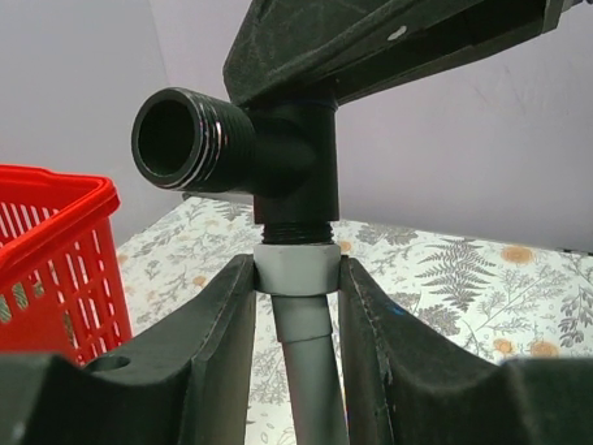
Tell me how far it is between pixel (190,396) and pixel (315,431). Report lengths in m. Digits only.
0.081
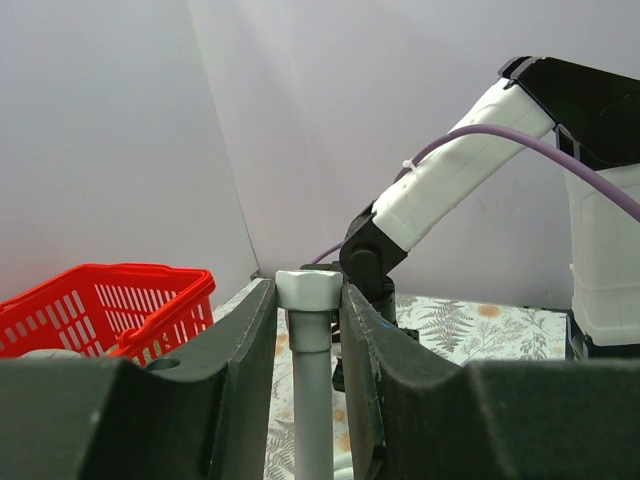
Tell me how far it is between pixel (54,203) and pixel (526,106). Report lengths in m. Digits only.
0.701
